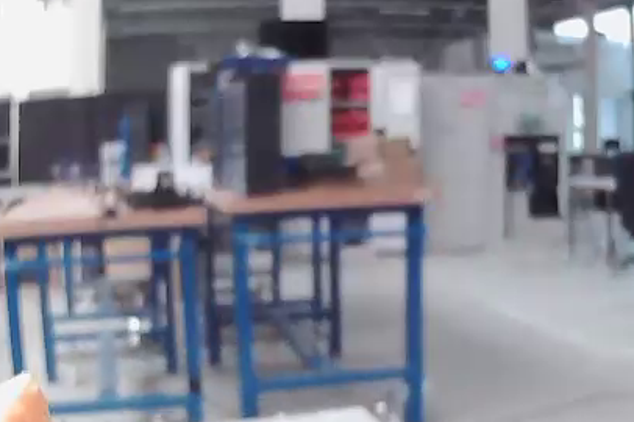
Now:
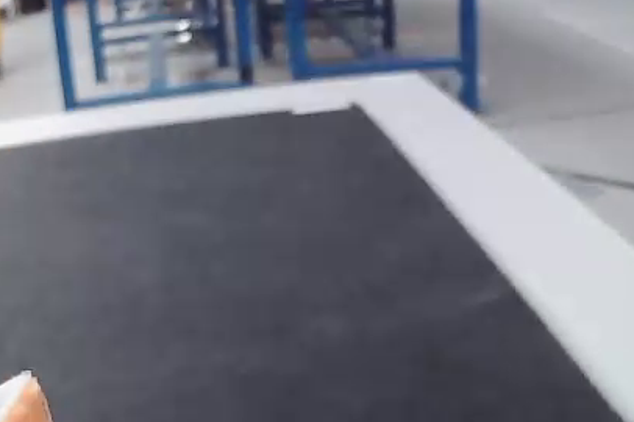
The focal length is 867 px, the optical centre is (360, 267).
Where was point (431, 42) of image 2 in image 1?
[378, 349]
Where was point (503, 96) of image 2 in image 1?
[450, 402]
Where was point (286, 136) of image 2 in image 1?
out of view
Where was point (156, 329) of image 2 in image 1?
out of view
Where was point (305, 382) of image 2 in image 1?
out of view
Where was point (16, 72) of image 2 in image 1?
out of view
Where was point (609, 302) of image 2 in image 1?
out of view
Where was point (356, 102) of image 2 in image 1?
out of view
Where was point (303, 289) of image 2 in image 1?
out of view
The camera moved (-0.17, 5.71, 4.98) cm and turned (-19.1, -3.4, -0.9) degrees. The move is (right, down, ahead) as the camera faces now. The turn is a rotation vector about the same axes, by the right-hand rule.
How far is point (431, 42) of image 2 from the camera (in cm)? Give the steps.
Same point in image 1: (378, 349)
Lens distortion: too large to triangulate
Depth by eye ≈ 412.1 cm
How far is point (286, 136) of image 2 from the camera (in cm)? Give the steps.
Same point in image 1: out of view, so can't triangulate
Depth by eye ≈ 85.5 cm
